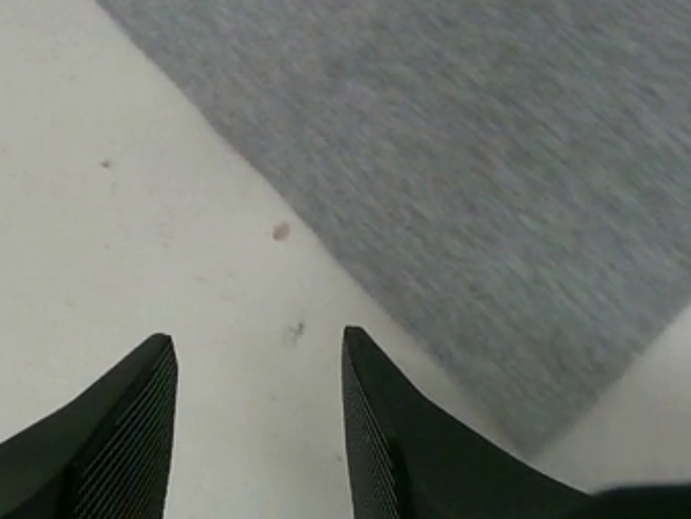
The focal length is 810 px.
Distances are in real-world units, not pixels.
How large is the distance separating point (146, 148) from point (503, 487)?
0.622ft

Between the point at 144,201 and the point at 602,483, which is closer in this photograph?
the point at 602,483

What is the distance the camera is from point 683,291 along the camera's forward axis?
0.172 m

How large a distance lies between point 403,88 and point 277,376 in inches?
3.26

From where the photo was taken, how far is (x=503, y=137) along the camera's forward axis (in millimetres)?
191

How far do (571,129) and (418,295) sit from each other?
53 millimetres

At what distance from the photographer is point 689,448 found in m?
0.170

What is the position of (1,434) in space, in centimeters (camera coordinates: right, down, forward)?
(-11.9, 6.0, 26.9)

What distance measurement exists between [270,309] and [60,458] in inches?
5.25

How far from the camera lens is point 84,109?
257 millimetres

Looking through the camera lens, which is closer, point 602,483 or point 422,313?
point 602,483

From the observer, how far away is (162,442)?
0.131m

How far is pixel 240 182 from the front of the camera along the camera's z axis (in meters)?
0.226

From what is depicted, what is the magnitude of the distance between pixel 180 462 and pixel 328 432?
5.1 cm

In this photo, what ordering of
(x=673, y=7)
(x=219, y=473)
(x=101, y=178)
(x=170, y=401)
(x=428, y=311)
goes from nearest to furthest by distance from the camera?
(x=170, y=401) < (x=673, y=7) < (x=428, y=311) < (x=219, y=473) < (x=101, y=178)

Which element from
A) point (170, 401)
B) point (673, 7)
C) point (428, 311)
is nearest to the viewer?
point (170, 401)

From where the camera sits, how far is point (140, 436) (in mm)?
110

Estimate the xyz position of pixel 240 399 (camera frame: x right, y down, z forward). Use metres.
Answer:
(-0.030, 0.039, 0.223)

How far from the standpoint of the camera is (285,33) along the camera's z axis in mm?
221

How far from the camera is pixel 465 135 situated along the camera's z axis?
0.195m

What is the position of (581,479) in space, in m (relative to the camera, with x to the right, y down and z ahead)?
(0.051, 0.048, 0.180)

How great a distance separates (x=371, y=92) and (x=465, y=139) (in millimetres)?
29

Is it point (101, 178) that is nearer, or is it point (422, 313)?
point (422, 313)
